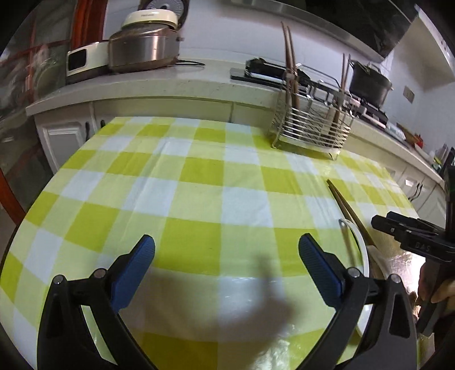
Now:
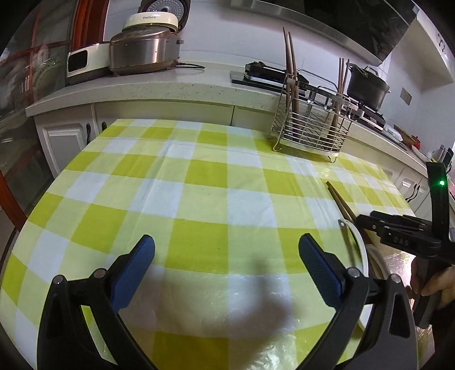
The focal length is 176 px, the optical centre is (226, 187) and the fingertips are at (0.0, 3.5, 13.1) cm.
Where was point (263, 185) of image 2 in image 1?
[259, 183]
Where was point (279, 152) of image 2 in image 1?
[278, 149]
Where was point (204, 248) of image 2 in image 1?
[196, 248]
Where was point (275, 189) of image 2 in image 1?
[272, 187]
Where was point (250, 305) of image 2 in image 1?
[244, 308]
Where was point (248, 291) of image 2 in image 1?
[241, 293]
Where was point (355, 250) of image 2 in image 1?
[356, 250]
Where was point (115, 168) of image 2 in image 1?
[111, 166]
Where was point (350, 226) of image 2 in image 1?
[351, 226]
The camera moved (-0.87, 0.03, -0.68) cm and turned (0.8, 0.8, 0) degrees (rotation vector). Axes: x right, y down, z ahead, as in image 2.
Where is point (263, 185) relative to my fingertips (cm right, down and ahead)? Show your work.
Same point in image 1: (259, 183)
Lens distortion: small
Corrected for the turn = (259, 183) rotated by (-0.8, -0.8, 0) degrees = (256, 185)
Disparity in x = 256 − 263 = -7 px, too small to triangulate
Depth ≈ 24.3 cm
Right of the camera = (x − centre x) × depth ÷ focal length = (263 − 226) × 24.3 ÷ 176 = 5.1 cm
Down from the camera = (y − centre y) × depth ÷ focal length = (185 − 187) × 24.3 ÷ 176 = -0.3 cm
From the fingertips = (right, down, depth) − fingertips = (5.1, -0.3, 24.3) − (0.0, 3.5, 13.1) = (5.1, -3.8, 11.2) cm
Between the fingers? no
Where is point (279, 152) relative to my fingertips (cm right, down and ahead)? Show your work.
Same point in image 1: (278, 149)
Lens distortion: small
Corrected for the turn = (278, 149) rotated by (-0.8, -0.8, 0) degrees = (275, 152)
Disparity in x = 275 − 279 = -4 px, too small to triangulate
Depth ≈ 32.9 cm
Right of the camera ≈ 10.2 cm
Down from the camera ≈ -6.7 cm
From the fingertips = (right, down, depth) − fingertips = (10.2, -6.7, 32.9) − (0.0, 3.5, 13.1) = (10.2, -10.2, 19.8) cm
Between the fingers? no
